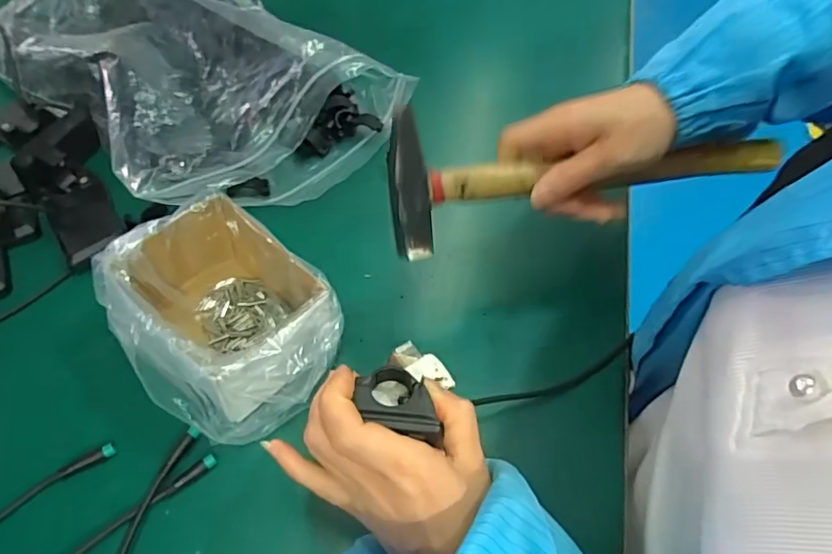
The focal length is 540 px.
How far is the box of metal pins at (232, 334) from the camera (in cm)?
35.8
